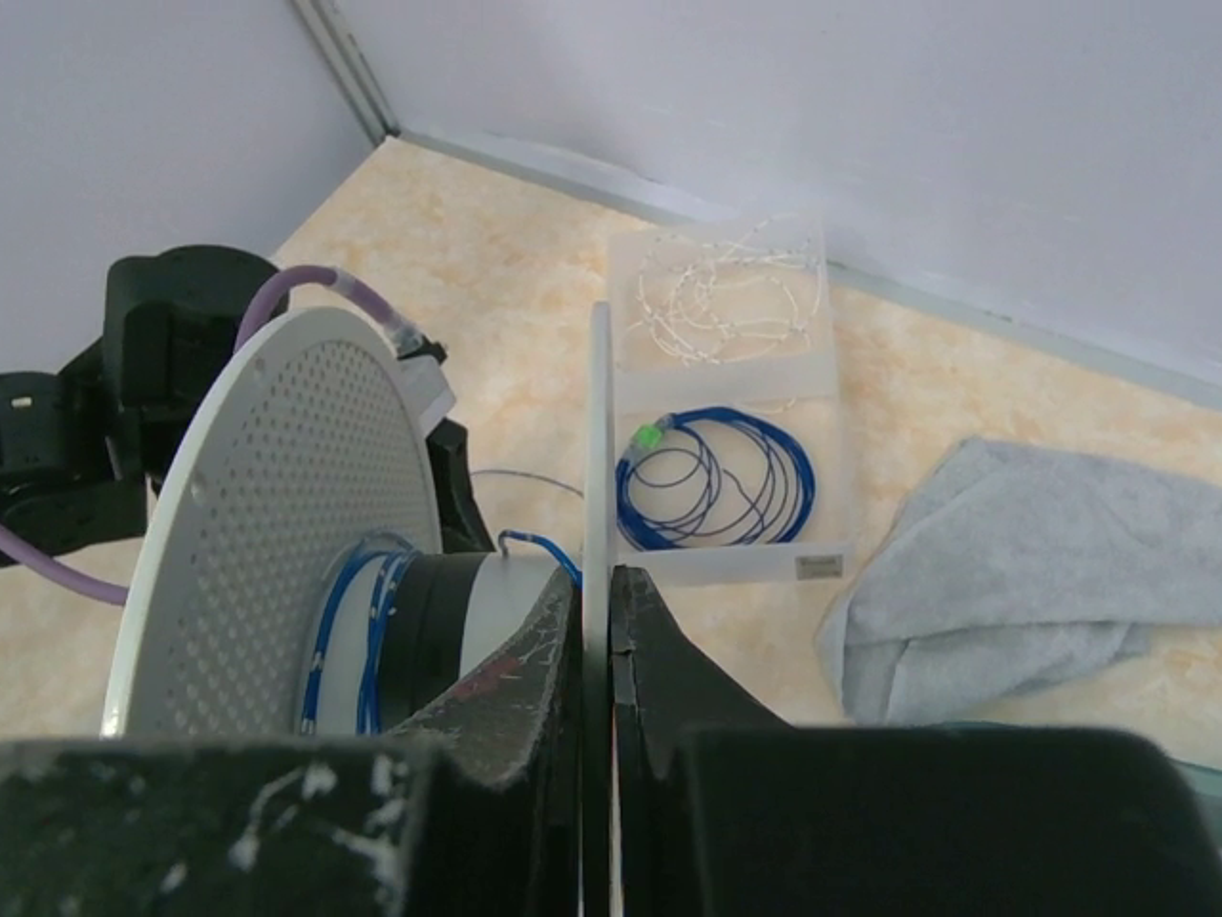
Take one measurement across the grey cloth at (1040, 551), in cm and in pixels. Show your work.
True size: about 15.0 cm
Endpoints: (1006, 443), (1080, 674)
Size in pixels = sqrt((1080 - 1006)^2 + (674 - 443)^2) = 243 px
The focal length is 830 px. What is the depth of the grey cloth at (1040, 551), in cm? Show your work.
Depth = focal length * true size / size in pixels = 830 * 15.0 / 243 = 51.2 cm
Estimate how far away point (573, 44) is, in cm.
69.1
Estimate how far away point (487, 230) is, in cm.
80.2
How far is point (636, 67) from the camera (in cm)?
67.0
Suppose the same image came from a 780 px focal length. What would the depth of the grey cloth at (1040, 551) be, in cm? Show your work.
Depth = focal length * true size / size in pixels = 780 * 15.0 / 243 = 48.1 cm
